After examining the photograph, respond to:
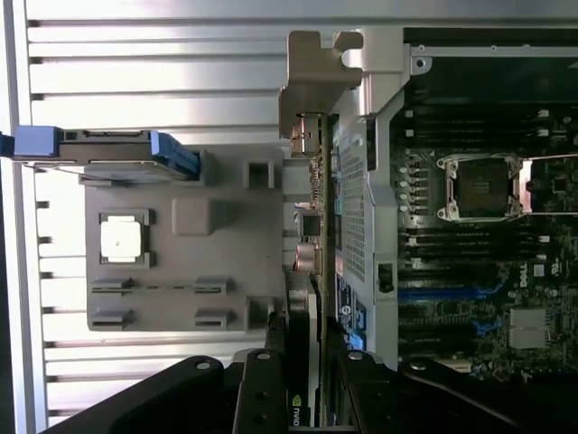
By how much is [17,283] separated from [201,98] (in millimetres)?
299

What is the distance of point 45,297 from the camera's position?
40.6 centimetres

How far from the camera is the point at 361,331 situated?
270 mm

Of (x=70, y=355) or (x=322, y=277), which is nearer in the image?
(x=322, y=277)

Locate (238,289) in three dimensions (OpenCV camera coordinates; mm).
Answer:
(-56, 78, 406)

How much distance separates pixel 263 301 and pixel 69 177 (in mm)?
262

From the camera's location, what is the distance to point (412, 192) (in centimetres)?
39.2

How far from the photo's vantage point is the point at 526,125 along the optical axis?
391 millimetres

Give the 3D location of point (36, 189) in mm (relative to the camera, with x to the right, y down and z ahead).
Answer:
(-288, -36, 402)

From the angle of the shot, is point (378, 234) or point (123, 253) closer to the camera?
point (378, 234)

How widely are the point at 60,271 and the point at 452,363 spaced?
456 mm

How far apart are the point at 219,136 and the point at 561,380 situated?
1.581ft

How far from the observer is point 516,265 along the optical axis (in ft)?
1.309

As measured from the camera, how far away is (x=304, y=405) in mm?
130

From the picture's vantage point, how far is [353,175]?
302 mm

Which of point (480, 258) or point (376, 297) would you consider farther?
point (480, 258)

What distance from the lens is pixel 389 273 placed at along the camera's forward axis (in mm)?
244
